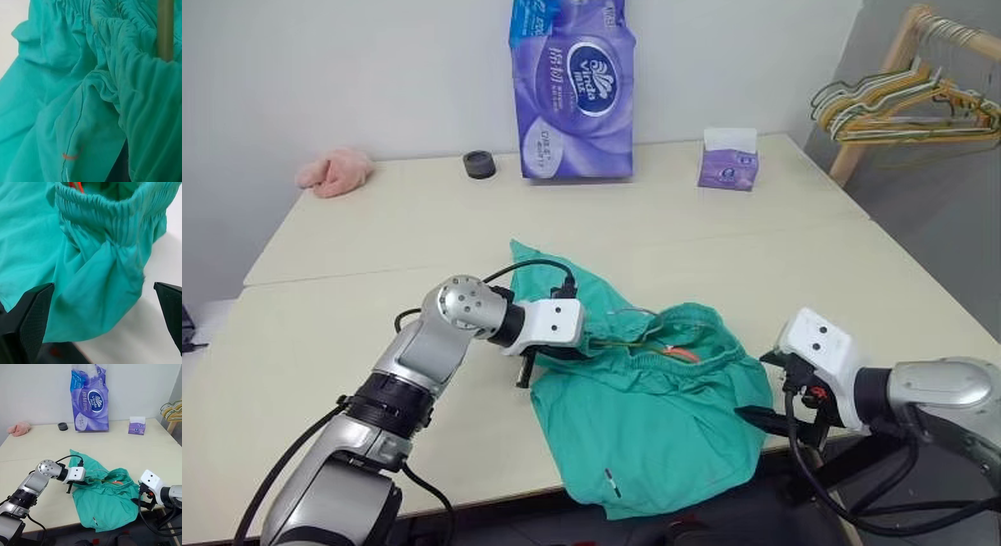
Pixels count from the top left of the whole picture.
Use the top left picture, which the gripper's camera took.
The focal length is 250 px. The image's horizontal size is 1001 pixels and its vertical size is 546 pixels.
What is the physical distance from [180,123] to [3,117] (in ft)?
0.403

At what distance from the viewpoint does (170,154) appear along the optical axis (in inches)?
2.17

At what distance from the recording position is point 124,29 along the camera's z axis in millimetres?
68

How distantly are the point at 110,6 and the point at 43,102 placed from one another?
0.236ft

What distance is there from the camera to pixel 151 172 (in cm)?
5.5

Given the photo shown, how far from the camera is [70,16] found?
124 millimetres

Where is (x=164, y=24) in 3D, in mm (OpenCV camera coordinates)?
(18, -16, 62)

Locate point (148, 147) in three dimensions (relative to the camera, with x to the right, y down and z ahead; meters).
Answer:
(0.013, 0.013, 0.056)

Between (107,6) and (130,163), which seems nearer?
(130,163)

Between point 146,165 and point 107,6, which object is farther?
point 107,6

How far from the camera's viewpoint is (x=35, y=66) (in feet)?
0.497

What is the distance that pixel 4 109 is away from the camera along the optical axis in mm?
155

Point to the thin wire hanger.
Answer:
(164, 6)

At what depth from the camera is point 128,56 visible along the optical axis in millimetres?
61

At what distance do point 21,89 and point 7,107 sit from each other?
0.045 feet

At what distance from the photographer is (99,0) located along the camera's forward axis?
0.090 m
